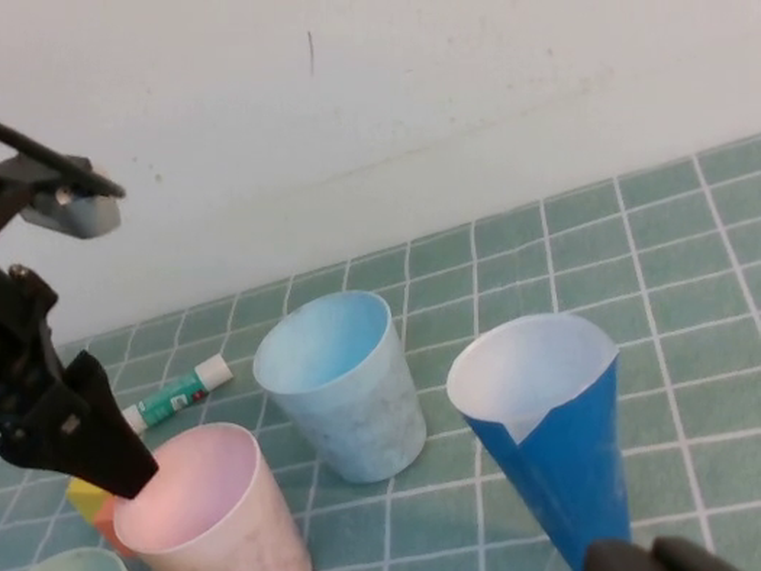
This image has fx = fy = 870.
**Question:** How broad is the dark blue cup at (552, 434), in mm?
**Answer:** 50 mm

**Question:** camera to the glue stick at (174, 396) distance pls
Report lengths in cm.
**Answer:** 63.4 cm

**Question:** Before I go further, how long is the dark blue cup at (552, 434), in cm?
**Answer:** 8.9 cm

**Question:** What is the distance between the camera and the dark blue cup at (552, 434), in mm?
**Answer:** 300 mm

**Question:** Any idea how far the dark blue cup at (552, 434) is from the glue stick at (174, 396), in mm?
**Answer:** 375 mm

